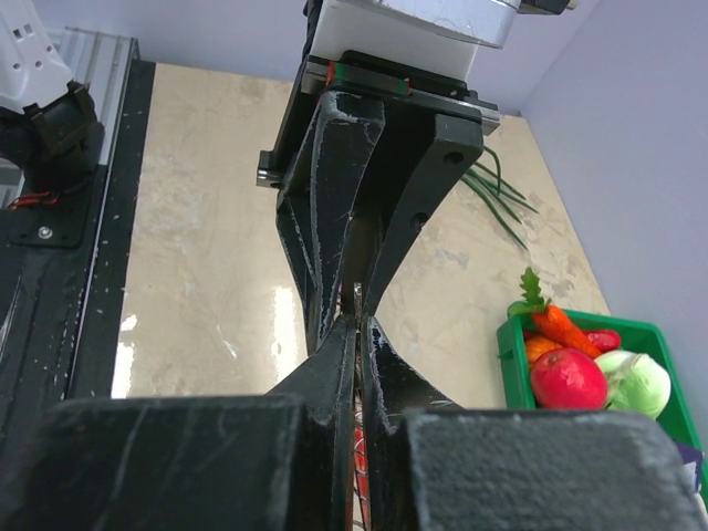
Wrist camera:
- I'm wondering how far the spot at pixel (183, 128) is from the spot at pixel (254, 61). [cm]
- 20.3cm
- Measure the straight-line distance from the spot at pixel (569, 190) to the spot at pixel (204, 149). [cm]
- 62.8cm
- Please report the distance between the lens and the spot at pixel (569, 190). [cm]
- 78.9cm
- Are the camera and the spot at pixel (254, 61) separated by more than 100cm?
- no
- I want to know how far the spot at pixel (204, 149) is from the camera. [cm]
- 62.7cm
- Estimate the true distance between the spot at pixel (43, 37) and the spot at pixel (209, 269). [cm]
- 27.5cm
